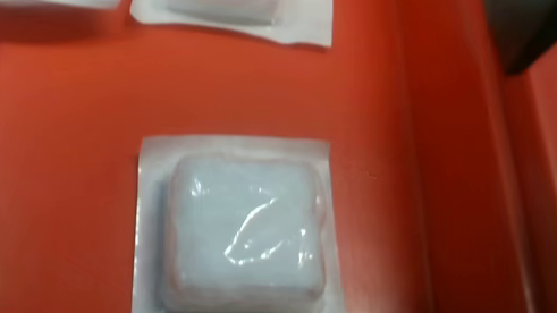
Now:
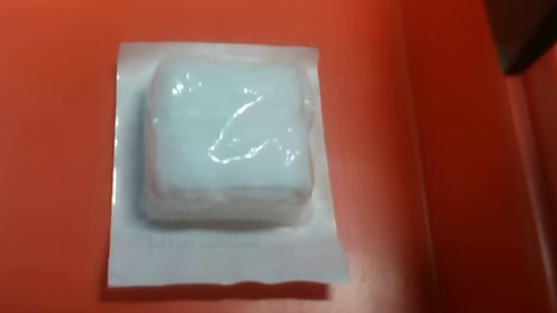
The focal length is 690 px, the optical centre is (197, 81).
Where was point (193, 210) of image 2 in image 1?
[210, 306]
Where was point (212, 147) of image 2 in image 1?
[229, 249]
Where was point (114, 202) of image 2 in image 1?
[134, 292]
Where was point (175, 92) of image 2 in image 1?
[194, 193]
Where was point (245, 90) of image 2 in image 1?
[260, 189]
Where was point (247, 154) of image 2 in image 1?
[262, 255]
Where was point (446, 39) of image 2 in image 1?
[450, 141]
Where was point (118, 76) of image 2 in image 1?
[140, 169]
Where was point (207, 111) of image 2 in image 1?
[224, 211]
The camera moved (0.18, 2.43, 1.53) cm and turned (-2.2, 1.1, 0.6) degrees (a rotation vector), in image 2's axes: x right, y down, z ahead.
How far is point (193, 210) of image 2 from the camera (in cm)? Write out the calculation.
Match in image 1: (210, 306)
Lens distortion: small
With the camera's turn undone = (210, 306) rotated by (2.2, -1.1, -0.6) degrees = (199, 277)
Parallax in y = 277 - 210 = 67 px
Pixels from centre = 277 - 81 = 196 px
Depth = (focal length · move down - pixels from centre · move ahead) / parallax = (690 · 2.43 - 196 · 1.53) / 67 = (1676.7 - 299.88) / 67 = 1376.82 / 67 = 20.5 cm
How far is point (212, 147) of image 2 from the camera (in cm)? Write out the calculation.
Match in image 1: (229, 249)
Lens distortion: small
With the camera's turn undone = (229, 249) rotated by (2.2, -1.1, -0.6) degrees = (217, 221)
Parallax in y = 221 - 147 = 74 px
Pixels from centre = 221 - 81 = 140 px
Depth = (focal length · move down - pixels from centre · move ahead) / parallax = (690 · 2.43 - 140 · 1.53) / 74 = (1676.7 - 214.2) / 74 = 1462.5 / 74 = 19.8 cm
